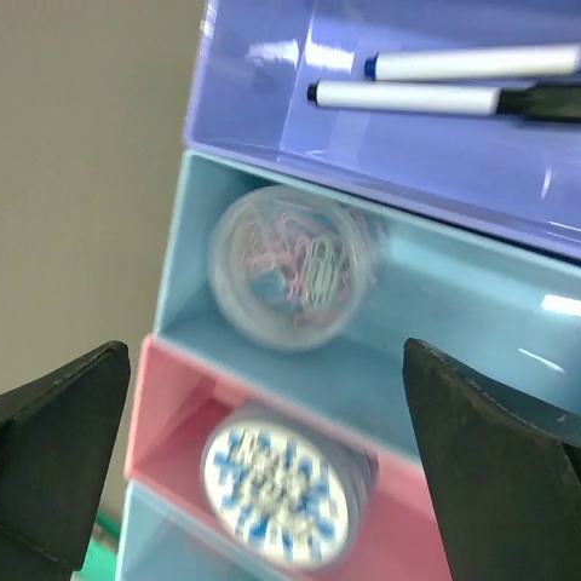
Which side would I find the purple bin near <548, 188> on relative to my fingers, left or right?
Right
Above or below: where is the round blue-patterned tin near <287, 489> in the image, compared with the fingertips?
Below
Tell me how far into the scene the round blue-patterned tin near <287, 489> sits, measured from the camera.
171 millimetres
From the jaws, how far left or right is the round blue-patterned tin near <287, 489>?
Right by 9 millimetres
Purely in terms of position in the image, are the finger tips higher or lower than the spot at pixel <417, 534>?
Higher
